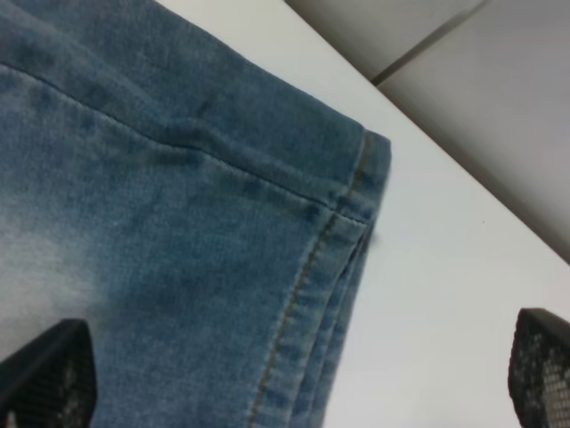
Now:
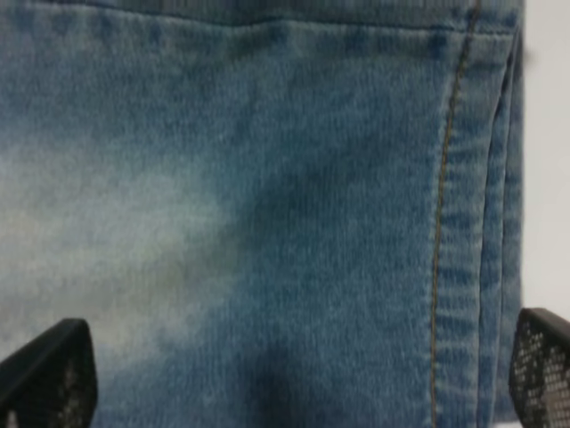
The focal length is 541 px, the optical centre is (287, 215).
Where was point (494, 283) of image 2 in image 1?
[303, 413]
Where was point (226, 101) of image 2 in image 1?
[131, 195]
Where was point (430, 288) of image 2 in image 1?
[253, 404]
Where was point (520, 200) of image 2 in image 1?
[340, 347]
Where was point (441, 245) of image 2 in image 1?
[271, 369]
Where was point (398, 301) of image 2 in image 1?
[222, 410]
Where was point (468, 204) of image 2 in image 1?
[302, 340]
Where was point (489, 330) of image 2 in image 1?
out of view
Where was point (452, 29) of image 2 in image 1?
[325, 206]
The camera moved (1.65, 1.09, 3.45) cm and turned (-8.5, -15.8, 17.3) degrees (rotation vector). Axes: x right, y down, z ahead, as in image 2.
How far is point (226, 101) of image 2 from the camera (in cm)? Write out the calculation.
In image 1: (131, 195)
Lens distortion: small
Without the rotation = (131, 195) rotated by (8.5, 15.8, -17.3) degrees = (271, 141)
Parallax in x = 271 − 226 = 45 px
Pixels from centre = 271 − 287 = -16 px
Depth = (focal length × move right − pixels from centre × move ahead) / parallax = (541 × 1.65 − (-16) × 3.45) / 45 = (892.65 − (-55.2)) / 45 = 947.85 / 45 = 21.1 cm
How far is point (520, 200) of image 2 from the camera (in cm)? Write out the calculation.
In image 1: (340, 347)
Lens distortion: small
Without the rotation = (340, 347) rotated by (8.5, 15.8, -17.3) degrees = (522, 226)
Parallax in y = 226 − 200 = 26 px
Pixels from centre = 226 − 215 = 11 px
Depth = (focal length × move down − pixels from centre × move ahead) / parallax = (541 × 1.09 − 11 × 3.45) / 26 = (589.69 − 37.95) / 26 = 551.74 / 26 = 21.2 cm
